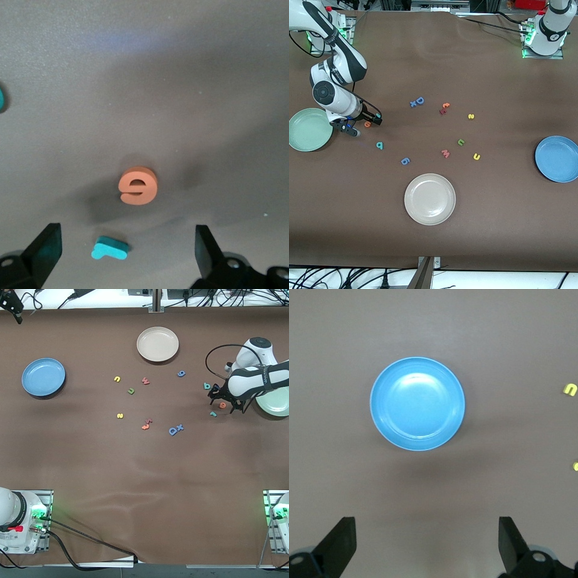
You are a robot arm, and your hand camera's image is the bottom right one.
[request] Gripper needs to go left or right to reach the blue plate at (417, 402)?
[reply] left
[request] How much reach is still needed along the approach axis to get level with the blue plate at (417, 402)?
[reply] 36.9cm
